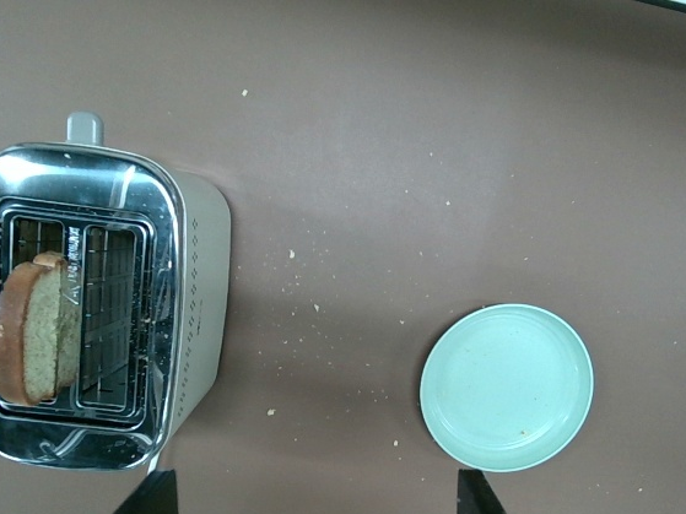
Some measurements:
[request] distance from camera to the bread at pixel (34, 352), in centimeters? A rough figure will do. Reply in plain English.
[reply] From the viewpoint of this photo, the bread at pixel (34, 352) is 32cm away.
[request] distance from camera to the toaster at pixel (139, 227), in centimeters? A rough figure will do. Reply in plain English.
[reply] From the viewpoint of this photo, the toaster at pixel (139, 227) is 34cm away.
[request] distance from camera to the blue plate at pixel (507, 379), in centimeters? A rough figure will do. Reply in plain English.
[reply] From the viewpoint of this photo, the blue plate at pixel (507, 379) is 55cm away.
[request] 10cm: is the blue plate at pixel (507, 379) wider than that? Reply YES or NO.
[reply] YES.
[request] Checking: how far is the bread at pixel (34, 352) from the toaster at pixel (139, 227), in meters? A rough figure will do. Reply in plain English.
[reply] The bread at pixel (34, 352) and the toaster at pixel (139, 227) are 0.11m apart.
